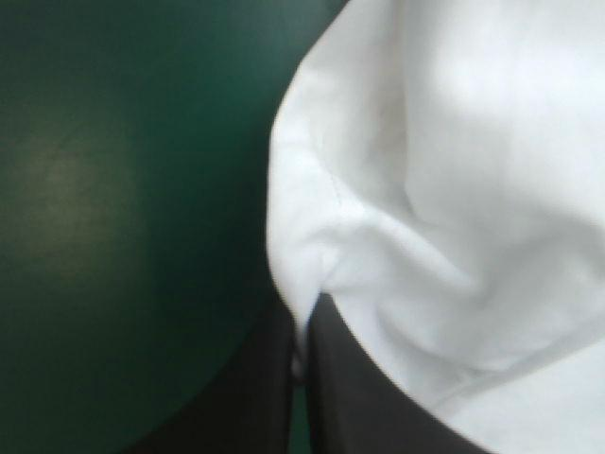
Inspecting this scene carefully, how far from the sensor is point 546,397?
0.483 ft

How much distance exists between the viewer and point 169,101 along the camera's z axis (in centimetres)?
13.0

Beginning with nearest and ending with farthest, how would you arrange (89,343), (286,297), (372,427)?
(372,427) → (286,297) → (89,343)

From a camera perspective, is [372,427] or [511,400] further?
[511,400]

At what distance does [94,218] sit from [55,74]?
41 millimetres

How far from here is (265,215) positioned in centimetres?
13.9

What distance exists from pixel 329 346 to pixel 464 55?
86 mm

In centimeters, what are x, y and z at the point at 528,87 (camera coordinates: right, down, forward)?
(6.3, -3.2, 13.0)

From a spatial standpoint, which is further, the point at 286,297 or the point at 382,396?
the point at 286,297

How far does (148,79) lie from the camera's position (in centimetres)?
12.8

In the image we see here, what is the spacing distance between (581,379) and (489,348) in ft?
0.114

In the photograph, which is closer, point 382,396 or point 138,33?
point 382,396

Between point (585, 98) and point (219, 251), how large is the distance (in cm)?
11.3

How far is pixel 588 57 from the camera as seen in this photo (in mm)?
131

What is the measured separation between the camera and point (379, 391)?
0.245ft

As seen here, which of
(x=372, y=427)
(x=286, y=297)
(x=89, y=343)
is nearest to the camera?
(x=372, y=427)

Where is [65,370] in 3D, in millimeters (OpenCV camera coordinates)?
(-72, 52, 146)

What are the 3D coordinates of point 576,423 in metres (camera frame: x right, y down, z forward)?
(0.089, 0.071, 0.151)

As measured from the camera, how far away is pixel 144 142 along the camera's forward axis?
0.433ft

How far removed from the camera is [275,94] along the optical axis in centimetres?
13.1

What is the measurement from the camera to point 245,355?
86mm

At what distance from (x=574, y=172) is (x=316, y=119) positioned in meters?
0.073

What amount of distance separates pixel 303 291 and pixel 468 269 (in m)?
0.055
